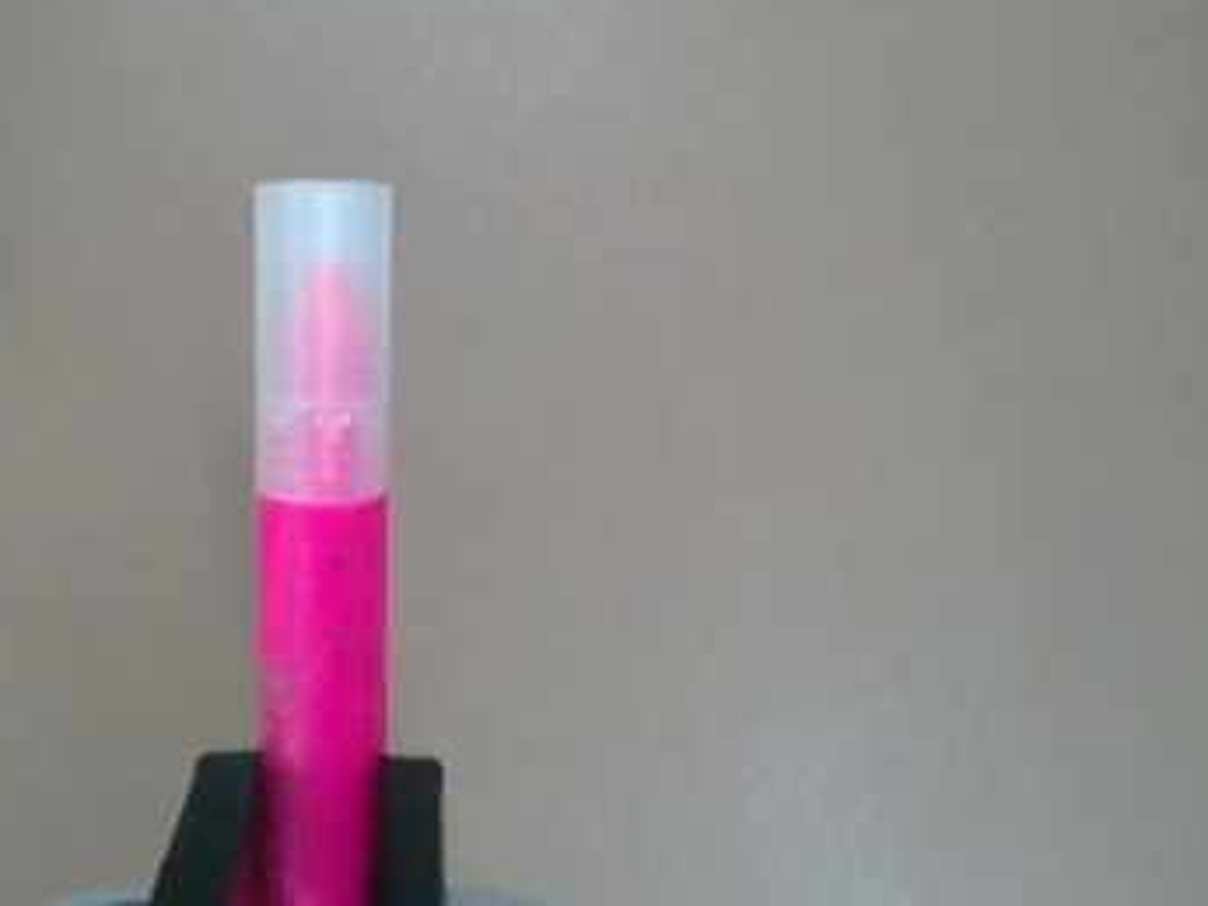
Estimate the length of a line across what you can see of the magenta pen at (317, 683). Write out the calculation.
Real size ≈ 1.3 cm
Opposite edges: (260, 683), (383, 683)
Apparent size = 383 − 260 = 123 px
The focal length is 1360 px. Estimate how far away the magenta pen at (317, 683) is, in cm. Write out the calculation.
Distance = focal length × real size ÷ apparent size = 1360 × 1.3 ÷ 123 = 14.4 cm
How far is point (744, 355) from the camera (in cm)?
37.6
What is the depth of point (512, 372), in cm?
37.4
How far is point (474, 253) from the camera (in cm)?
37.1
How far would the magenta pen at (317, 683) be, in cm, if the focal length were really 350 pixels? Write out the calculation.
Distance = focal length × real size ÷ apparent size = 350 × 1.3 ÷ 123 = 3.7 cm
